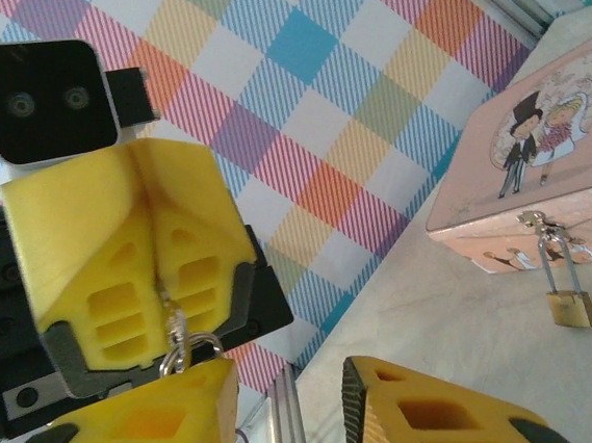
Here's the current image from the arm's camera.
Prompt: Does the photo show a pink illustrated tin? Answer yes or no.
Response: Yes

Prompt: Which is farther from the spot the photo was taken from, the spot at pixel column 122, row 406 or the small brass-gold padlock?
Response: small brass-gold padlock

